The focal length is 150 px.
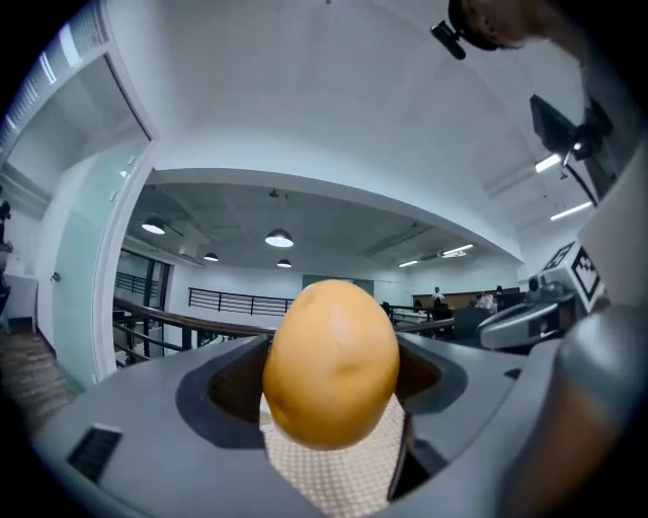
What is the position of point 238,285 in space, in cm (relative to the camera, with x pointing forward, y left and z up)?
(647.4, 393.0, -112.2)

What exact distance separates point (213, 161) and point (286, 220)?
147.47 inches

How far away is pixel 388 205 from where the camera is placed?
1500 mm

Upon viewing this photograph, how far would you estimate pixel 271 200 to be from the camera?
12.277ft

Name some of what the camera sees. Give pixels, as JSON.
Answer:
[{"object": "food", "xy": [331, 363]}]

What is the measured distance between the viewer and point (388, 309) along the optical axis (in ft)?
16.540

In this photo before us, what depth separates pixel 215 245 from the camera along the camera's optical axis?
6.428 metres

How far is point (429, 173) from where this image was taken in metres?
1.698

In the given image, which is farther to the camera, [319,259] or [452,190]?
[319,259]

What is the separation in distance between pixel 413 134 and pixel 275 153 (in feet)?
7.470

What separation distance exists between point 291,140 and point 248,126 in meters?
0.508

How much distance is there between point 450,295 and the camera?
5702mm

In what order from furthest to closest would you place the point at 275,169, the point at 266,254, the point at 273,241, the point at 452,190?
1. the point at 266,254
2. the point at 273,241
3. the point at 452,190
4. the point at 275,169

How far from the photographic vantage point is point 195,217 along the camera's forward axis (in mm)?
4170

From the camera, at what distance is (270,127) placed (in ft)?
4.079

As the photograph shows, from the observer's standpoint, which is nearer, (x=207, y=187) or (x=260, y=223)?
(x=207, y=187)

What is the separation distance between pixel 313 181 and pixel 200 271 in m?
7.619

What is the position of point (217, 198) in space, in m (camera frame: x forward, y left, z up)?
(3.429, 2.840, 1.677)
